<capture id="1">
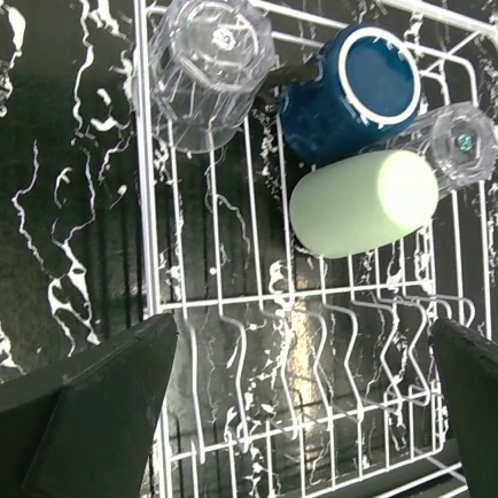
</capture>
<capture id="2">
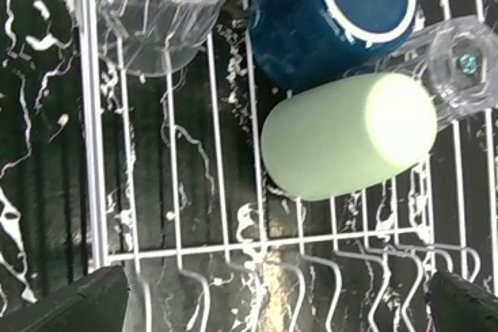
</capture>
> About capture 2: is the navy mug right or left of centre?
Right.
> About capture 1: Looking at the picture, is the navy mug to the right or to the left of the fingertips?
Right.
